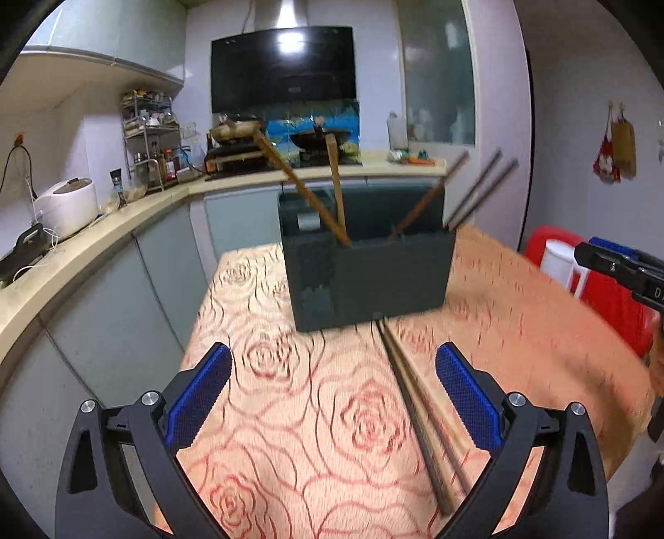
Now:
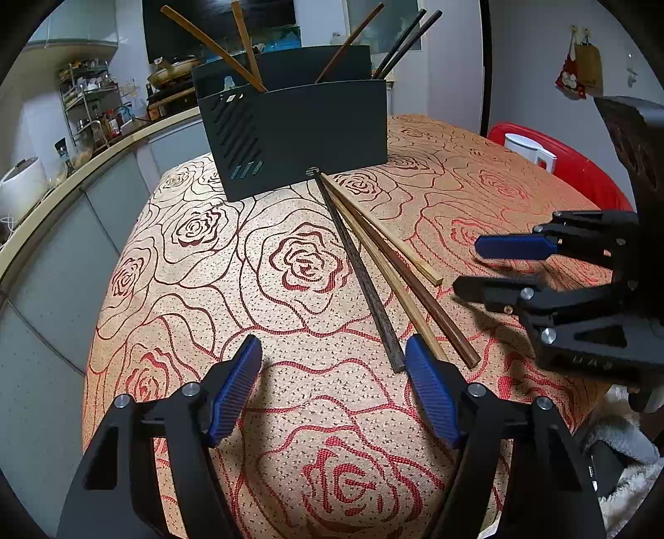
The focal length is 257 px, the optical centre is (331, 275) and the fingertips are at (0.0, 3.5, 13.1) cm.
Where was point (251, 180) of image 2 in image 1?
[322, 319]
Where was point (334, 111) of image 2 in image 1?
[407, 267]
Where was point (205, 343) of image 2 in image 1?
[288, 480]
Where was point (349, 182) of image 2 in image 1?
[408, 334]
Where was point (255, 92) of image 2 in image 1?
[340, 246]
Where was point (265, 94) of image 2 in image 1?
[350, 250]
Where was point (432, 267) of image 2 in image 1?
[465, 440]
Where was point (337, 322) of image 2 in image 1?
[392, 478]
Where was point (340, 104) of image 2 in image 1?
[414, 261]
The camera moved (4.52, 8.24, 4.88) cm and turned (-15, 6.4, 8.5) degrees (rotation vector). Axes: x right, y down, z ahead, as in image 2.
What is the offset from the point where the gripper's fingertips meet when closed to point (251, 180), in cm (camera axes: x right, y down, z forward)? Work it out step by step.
Match in image 1: (322, 319)
Lens distortion: too large to triangulate
Depth by eye ≈ 26.2 cm
Right of the camera ≈ -8.9 cm
Down from the camera ≈ -10.6 cm
Offset = (right, down, depth) - fingertips = (-8.9, -10.6, 26.2) - (0.0, 3.5, 13.1) = (-8.9, -14.1, 13.1) cm
If I closed now, would that point be between the fingertips? no
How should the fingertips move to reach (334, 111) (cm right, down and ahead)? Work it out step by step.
Match in image 1: (407, 267)
Lens distortion: too large to triangulate
Depth by eye ≈ 23.7 cm
Right of the camera ≈ 0.3 cm
Down from the camera ≈ -17.8 cm
Offset = (right, down, depth) - fingertips = (0.3, -17.8, 23.7) - (0.0, 3.5, 13.1) = (0.3, -21.3, 10.6) cm
If I closed now, would that point be between the fingertips? no
